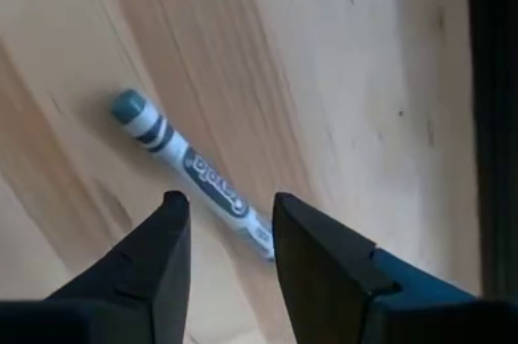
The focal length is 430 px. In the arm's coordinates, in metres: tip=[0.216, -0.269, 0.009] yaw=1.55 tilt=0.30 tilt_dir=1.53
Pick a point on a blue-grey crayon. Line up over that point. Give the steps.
Blue-grey crayon: at (190, 170)
Spot straight below the gripper: (219, 185)
Offset right in the picture ≈ -0.008 m
Offset up in the picture ≈ 0.006 m
Picture right, in the arm's axes = (cos(yaw), sin(yaw)) = (cos(1.55), sin(1.55)) = (0.021, 1.000)
Picture up, in the arm's axes = (-sin(yaw), cos(yaw)) = (-1.000, 0.021)
Move = offset right × picture right + offset up × picture up = -0.008 × (0.021, 1.000) + 0.006 × (-1.000, 0.021) = (-0.006, -0.008) m
Goal = tip + move = (0.216, -0.269) + (-0.006, -0.008) = (0.210, -0.277) m
Distance to move = √((-0.006)² + (-0.008)²) = 0.010 m
Already lined up (within 0.02 m)? 0.010 < 0.02, so yes
